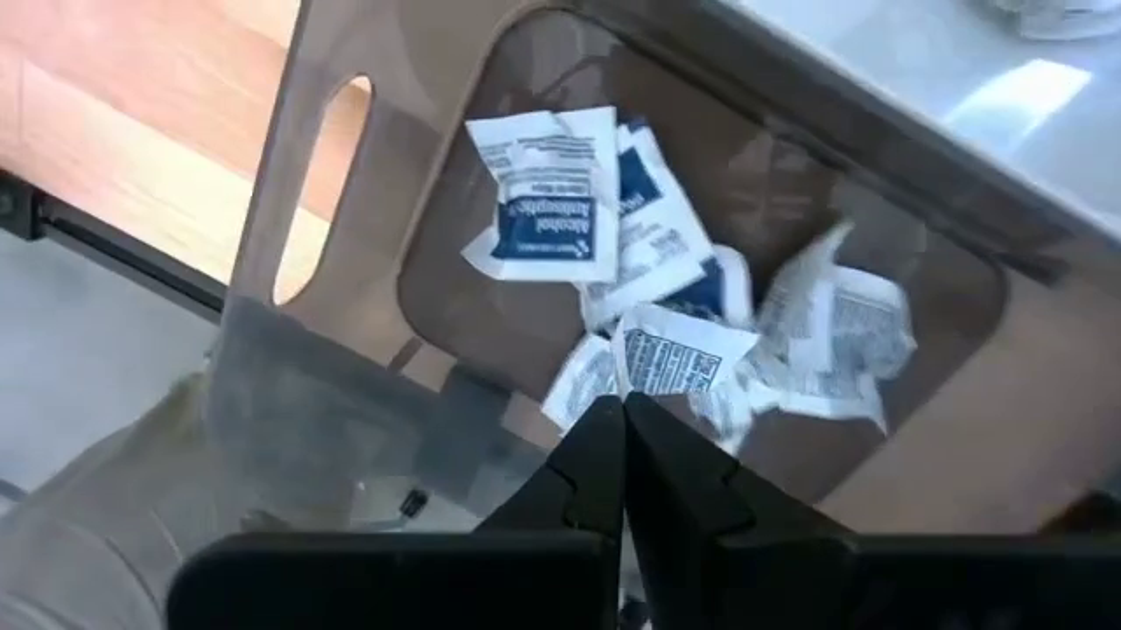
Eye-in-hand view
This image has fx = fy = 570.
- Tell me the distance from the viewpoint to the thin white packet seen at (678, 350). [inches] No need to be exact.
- 7 in
